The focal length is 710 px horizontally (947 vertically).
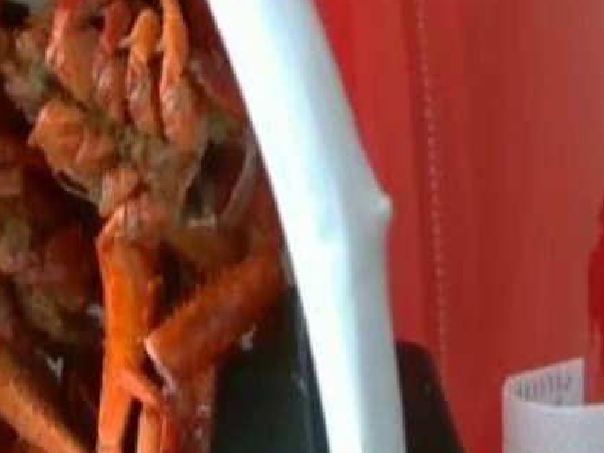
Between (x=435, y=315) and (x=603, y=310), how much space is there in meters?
0.057

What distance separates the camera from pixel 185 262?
127 millimetres

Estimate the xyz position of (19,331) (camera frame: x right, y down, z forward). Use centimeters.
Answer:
(-5.8, 1.6, 14.3)

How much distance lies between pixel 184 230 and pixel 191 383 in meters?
0.020

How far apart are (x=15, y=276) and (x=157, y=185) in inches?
1.49

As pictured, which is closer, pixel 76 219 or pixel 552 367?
pixel 76 219

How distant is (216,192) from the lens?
12.7cm

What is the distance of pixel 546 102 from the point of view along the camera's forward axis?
18.1 cm

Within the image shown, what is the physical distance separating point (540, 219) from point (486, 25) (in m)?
0.039

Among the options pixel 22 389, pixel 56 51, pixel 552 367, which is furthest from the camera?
pixel 552 367

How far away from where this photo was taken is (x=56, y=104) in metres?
0.123

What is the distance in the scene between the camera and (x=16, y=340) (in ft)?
0.468

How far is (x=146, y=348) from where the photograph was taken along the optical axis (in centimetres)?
12.3

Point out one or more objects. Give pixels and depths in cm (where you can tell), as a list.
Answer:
- bag [559,41]: 18.1 cm
- shrimp [35,142]

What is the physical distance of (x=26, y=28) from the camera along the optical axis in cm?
12.9

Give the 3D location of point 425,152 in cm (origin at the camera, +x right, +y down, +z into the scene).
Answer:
(2.8, -1.2, 16.3)

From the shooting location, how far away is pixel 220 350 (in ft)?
0.400

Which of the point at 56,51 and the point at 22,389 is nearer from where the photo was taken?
the point at 56,51
